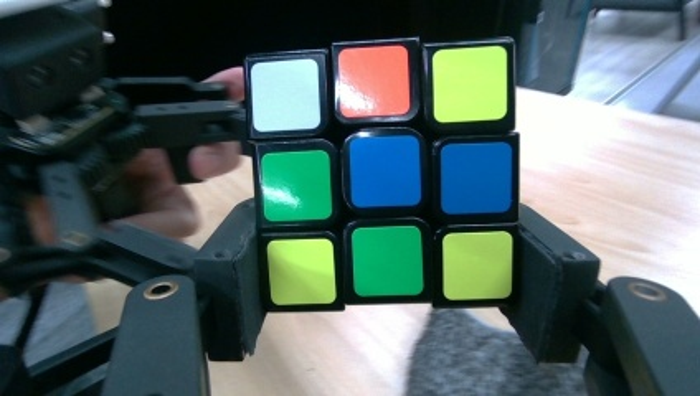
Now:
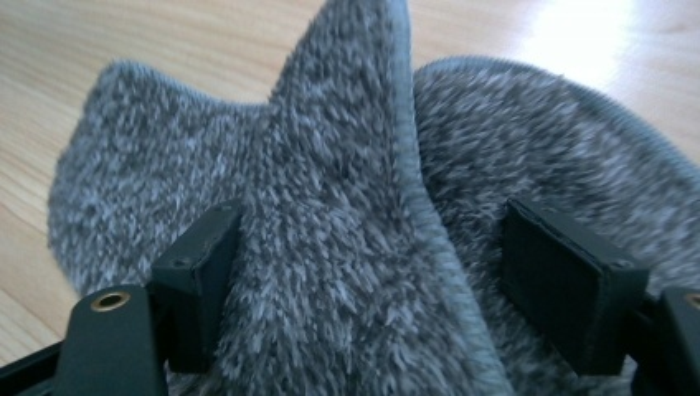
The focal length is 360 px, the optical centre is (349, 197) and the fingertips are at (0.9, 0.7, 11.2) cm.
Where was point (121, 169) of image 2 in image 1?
[451, 363]
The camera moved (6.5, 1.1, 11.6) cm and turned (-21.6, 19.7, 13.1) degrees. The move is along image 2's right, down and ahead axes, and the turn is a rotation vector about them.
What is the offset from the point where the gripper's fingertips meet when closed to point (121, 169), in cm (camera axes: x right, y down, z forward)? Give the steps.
In image 1: (451, 363)
Lens distortion: small
Without the rotation = (451, 363) rotated by (21.6, -19.7, -13.1) degrees = (337, 203)
Parallax in x = 337 - 121 = 216 px
Pixels from centre = 337 - 349 = -12 px
Depth = (focal length · move right - pixels from centre · move ahead) / parallax = (360 · 6.5 - (-12) · 11.6) / 216 = (2340 - (-139.2)) / 216 = 2479.2 / 216 = 11.5 cm
Right of the camera = (x - centre x) · depth / focal length = (121 - 349) · 11.5 / 360 = -7.3 cm
Down from the camera = (y - centre y) · depth / focal length = (169 - 197) · 11.5 / 360 = -0.9 cm
From the fingertips = (right, down, depth) - fingertips = (-7.3, -0.9, 11.5) - (0.9, 0.7, 11.2) = (-8.2, -1.6, 0.3) cm
If I closed now, would that point be between the fingertips? no
